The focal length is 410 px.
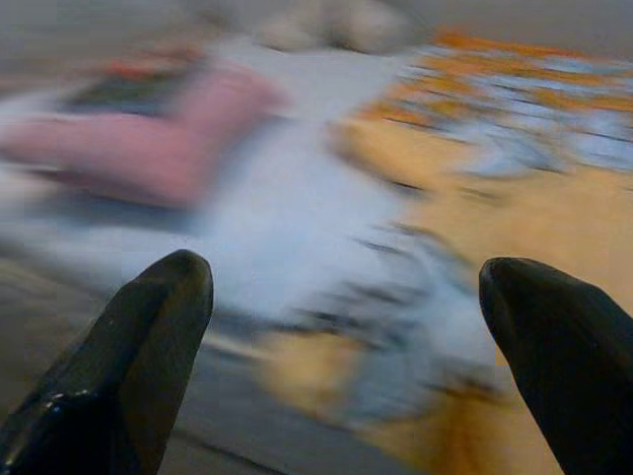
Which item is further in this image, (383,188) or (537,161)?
(383,188)

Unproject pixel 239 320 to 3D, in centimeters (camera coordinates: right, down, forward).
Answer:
(-7.1, 7.7, 38.4)

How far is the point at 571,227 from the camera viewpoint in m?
0.342

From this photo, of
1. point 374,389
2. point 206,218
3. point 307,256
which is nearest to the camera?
point 374,389

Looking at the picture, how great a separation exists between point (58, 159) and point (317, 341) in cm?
32.9

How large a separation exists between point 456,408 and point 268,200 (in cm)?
30.4

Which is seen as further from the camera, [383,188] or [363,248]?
[383,188]

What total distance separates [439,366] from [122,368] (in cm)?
30.0

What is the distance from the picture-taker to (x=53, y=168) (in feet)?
1.403

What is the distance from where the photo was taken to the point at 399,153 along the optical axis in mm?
503

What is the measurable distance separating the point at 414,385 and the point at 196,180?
1.109 ft

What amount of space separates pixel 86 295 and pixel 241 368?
0.192 metres

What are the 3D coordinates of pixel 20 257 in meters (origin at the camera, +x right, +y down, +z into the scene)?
(-0.338, 0.022, 0.469)

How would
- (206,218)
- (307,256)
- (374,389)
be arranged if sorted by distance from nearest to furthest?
(374,389) → (307,256) → (206,218)

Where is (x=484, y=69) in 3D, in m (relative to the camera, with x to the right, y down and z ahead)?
(0.400, -0.400, 0.972)

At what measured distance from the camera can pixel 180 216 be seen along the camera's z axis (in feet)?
1.586

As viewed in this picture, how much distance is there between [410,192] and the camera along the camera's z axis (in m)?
0.467

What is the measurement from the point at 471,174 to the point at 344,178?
0.561ft

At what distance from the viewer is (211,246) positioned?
441 millimetres

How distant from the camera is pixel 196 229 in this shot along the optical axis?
46.4 centimetres

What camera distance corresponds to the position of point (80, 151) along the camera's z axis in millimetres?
429

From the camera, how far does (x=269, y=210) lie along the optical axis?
1.585 feet

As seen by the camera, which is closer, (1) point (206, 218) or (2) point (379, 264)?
(2) point (379, 264)
